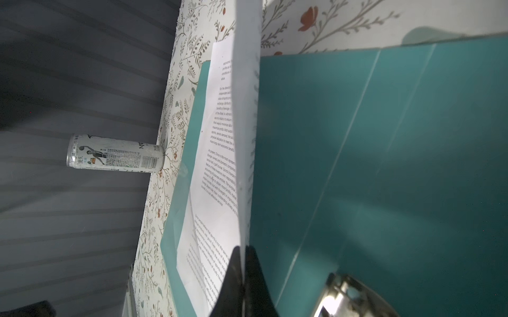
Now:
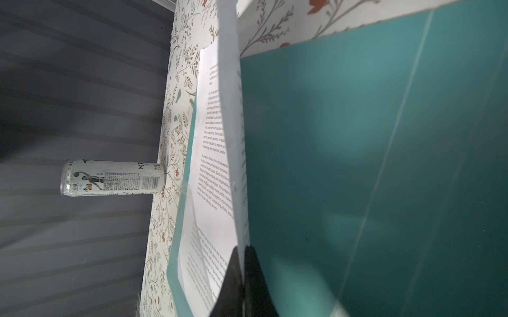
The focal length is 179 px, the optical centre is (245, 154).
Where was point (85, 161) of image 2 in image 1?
[89, 136]
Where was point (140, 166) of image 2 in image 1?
[141, 146]
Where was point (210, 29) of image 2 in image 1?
[216, 24]
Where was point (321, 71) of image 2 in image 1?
[303, 82]
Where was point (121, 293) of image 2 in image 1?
[115, 263]
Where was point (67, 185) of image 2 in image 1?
[73, 157]
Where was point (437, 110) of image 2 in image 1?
[372, 124]
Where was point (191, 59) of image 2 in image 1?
[196, 49]
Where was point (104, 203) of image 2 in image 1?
[104, 177]
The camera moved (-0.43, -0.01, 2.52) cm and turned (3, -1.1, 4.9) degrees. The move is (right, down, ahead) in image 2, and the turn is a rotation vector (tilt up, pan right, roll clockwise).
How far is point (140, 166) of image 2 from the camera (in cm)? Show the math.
Match in image 1: (141, 146)
Lens distortion: small
Corrected for the turn = (141, 146) rotated by (-3, 1.1, -4.9) degrees = (146, 164)
Shift in x = 146 - 140 = 6 px, too small to triangulate
Depth ~ 33.1 cm
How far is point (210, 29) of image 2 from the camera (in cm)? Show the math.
Match in image 1: (216, 24)
Lens distortion: small, but non-square pixels can throw off triangulation
Depth ~ 23.6 cm
